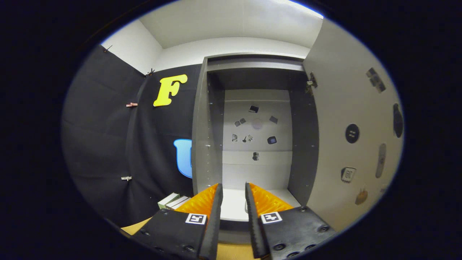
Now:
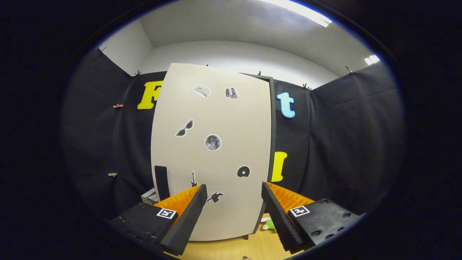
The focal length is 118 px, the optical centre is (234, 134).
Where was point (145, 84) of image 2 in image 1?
[161, 80]
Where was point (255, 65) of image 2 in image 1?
hidden
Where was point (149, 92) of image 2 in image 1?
[165, 88]
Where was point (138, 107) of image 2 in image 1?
[154, 104]
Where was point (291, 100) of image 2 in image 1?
hidden
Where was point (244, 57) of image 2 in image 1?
[264, 49]
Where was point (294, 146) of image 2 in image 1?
hidden
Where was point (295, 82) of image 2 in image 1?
hidden
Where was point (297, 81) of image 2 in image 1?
hidden
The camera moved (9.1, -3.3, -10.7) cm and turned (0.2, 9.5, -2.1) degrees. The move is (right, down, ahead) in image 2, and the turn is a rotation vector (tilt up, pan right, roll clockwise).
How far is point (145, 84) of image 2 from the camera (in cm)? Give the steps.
Same point in image 1: (161, 80)
Lens distortion: too large to triangulate
Estimated depth ≈ 84.9 cm
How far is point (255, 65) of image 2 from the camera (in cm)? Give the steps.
Same point in image 1: hidden, so can't triangulate
Estimated depth ≈ 102.0 cm
